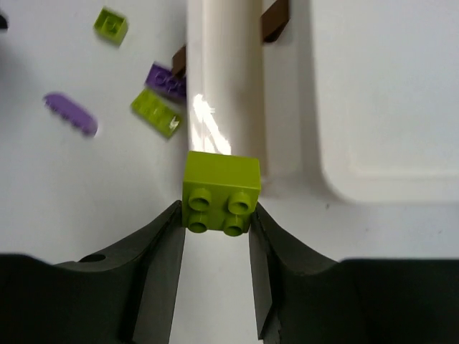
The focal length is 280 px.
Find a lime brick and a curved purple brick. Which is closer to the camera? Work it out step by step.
Lime brick: pixel (222, 184), depth ≈ 12.3 cm
Curved purple brick: pixel (58, 102), depth ≈ 33.6 cm
Compare the depths: 12.3 < 33.6
Answer: lime brick
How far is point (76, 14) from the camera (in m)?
0.375
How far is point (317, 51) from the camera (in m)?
0.157
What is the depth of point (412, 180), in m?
0.153
